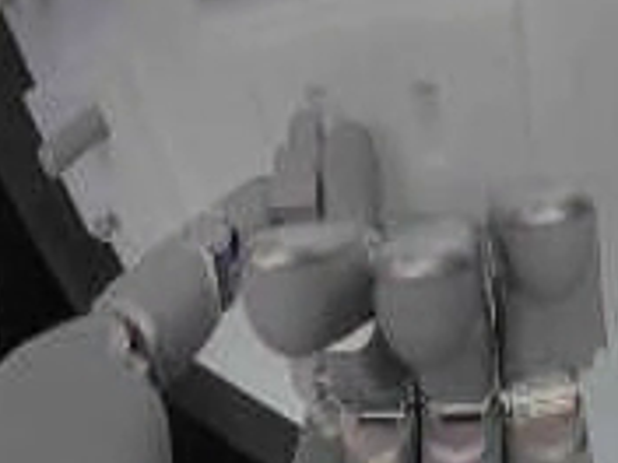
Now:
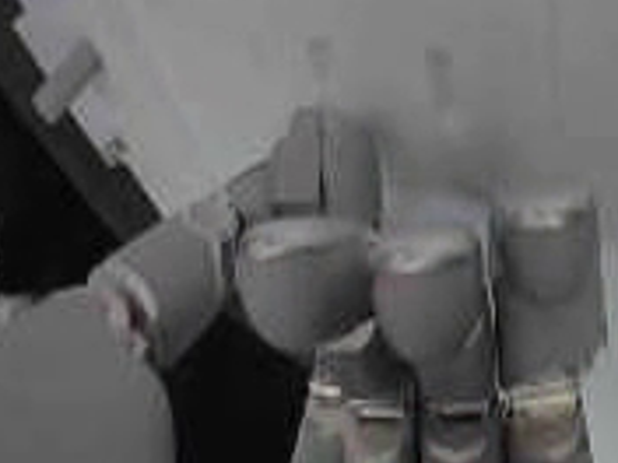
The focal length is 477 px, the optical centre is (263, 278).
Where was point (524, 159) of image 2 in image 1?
[501, 183]
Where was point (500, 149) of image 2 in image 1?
[478, 175]
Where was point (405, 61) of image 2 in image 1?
[392, 98]
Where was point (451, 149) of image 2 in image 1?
[433, 183]
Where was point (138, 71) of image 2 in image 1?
[140, 138]
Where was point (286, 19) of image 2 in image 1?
[286, 68]
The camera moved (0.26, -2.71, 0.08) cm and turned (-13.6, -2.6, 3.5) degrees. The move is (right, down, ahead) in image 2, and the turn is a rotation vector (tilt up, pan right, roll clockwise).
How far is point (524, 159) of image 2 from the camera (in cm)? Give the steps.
Same point in image 1: (501, 183)
Lens distortion: too large to triangulate
Depth ≈ 10.2 cm
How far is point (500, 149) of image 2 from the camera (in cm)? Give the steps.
Same point in image 1: (478, 175)
Lens distortion: too large to triangulate
Depth ≈ 10.5 cm
